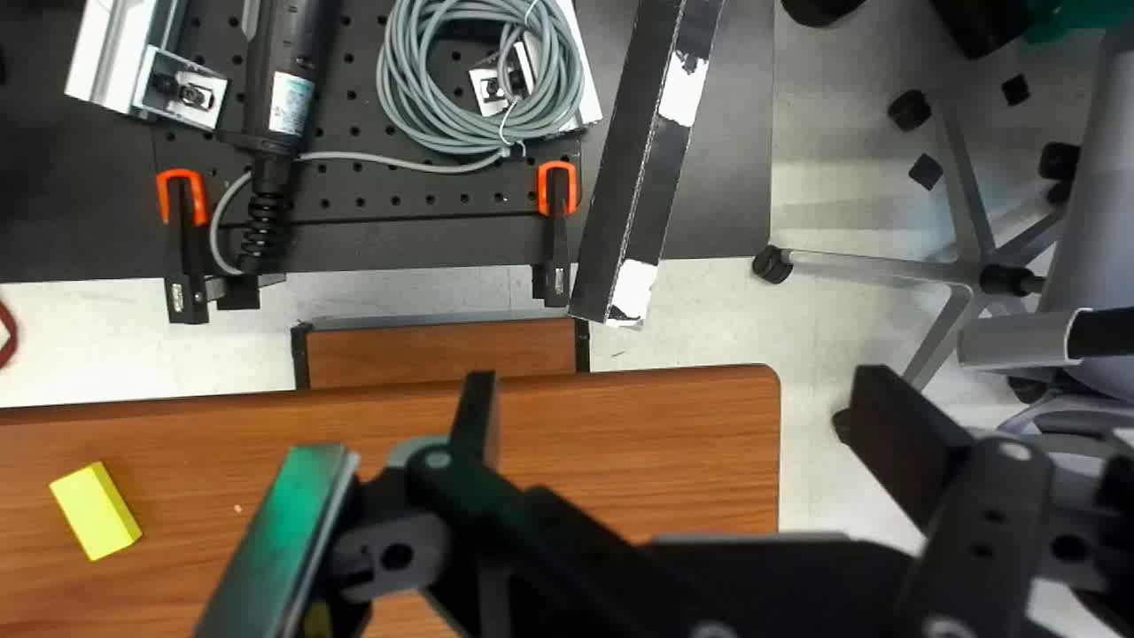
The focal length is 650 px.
Operator: How far is the black bench at pixel 399,244 from where the picture was taken (cm)? Round it.
Robot: 49 centimeters.
Operator: Does the wheeled chair at pixel 971,267 or the yellow rectangular block at pixel 96,512 sit farther from the camera?
Robot: The wheeled chair.
Operator: Can u tell how long the yellow rectangular block at pixel 96,512 is
(in cm) Round it.
Robot: 6 centimeters.
